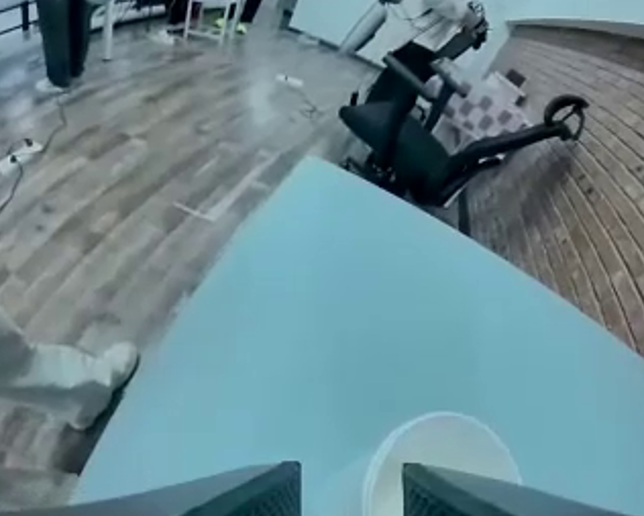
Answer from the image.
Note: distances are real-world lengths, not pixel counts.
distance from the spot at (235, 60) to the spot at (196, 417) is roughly 325.0cm
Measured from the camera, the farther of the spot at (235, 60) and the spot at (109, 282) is the spot at (235, 60).
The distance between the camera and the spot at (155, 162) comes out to 141.8cm.
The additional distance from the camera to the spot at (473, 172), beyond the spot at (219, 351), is 103.7cm.
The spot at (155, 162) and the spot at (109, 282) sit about 71.9cm from each other.
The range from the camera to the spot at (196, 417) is 16.1cm.
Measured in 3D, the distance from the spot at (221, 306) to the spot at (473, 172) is 130.8cm.
